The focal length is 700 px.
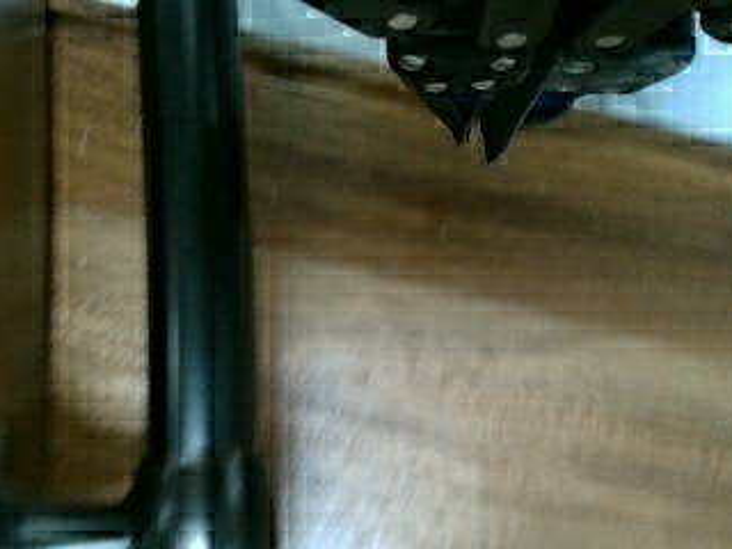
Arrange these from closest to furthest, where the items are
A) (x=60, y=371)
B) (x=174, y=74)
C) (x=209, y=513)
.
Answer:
(x=209, y=513)
(x=174, y=74)
(x=60, y=371)

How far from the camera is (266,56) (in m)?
0.218

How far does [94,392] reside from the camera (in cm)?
19.7

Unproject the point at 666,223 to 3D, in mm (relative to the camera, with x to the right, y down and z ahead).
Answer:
(91, -16, 218)

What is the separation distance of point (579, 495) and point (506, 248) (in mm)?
73

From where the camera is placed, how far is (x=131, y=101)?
21.4 centimetres

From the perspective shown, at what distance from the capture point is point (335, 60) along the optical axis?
0.220m

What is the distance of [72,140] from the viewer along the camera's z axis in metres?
0.210

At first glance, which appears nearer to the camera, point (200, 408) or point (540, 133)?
point (200, 408)

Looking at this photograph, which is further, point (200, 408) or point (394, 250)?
point (394, 250)

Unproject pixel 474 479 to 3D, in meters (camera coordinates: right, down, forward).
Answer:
(0.030, 0.057, 0.199)

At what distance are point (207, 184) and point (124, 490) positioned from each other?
9.9cm

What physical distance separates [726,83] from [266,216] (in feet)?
0.495

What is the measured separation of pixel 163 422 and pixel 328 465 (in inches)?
2.94

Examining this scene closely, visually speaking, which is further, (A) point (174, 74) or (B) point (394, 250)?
(B) point (394, 250)

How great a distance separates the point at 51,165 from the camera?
0.682 feet

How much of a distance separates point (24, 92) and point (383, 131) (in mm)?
103

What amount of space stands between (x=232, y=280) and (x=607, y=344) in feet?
0.397

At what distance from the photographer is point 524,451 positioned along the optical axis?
0.202 m

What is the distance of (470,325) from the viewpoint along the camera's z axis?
20.8 cm

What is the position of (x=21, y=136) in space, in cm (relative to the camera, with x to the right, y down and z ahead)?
(-9.3, -3.7, 18.7)

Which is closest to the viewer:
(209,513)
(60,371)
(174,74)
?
(209,513)

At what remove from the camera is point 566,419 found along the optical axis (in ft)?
0.671
